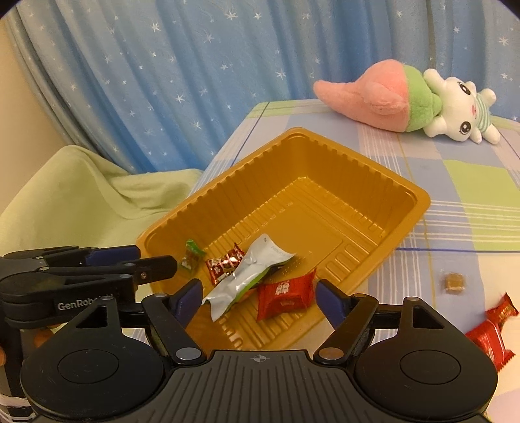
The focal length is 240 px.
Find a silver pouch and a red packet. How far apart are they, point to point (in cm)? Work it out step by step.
Silver pouch: pixel (250, 273), depth ≈ 24.9 cm
Red packet: pixel (286, 294), depth ≈ 21.7 cm
Gap across the image ≈ 3.6 cm
Depth gap = 24.9 - 21.7 = 3.2 cm
Distance = √(gap across the image² + depth gap²) = √(3.6² + 3.2²) = 4.8 cm
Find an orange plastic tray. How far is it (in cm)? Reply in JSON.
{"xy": [383, 182], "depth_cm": 23.4}
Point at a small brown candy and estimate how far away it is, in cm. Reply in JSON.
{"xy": [454, 281], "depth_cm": 18.9}
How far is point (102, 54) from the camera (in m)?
0.585
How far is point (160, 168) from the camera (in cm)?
100.6
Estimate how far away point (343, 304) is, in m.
0.098
